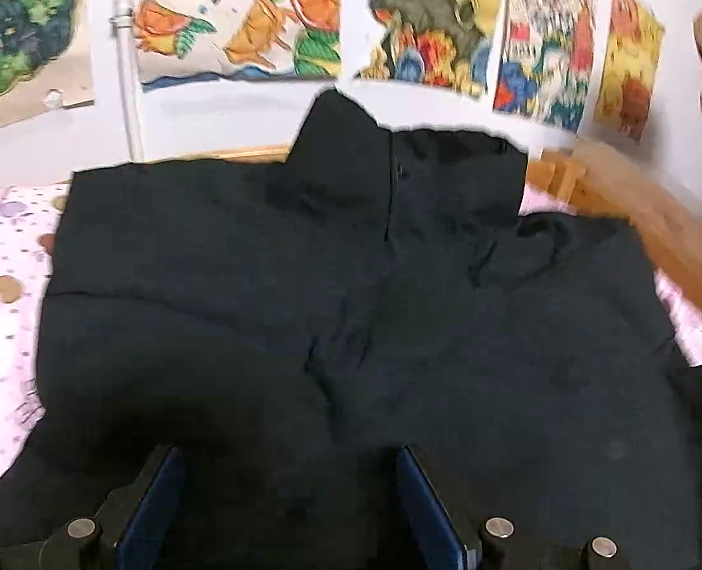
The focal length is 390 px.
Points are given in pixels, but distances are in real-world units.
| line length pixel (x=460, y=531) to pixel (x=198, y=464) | 9.4 cm |
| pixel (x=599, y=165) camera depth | 59.2 cm |
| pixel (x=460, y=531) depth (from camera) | 7.1 cm |
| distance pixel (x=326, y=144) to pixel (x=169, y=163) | 11.5 cm |
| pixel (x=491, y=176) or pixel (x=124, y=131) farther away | pixel (x=124, y=131) |
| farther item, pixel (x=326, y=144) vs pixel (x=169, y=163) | pixel (x=326, y=144) |
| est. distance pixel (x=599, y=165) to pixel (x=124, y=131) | 76.1 cm |
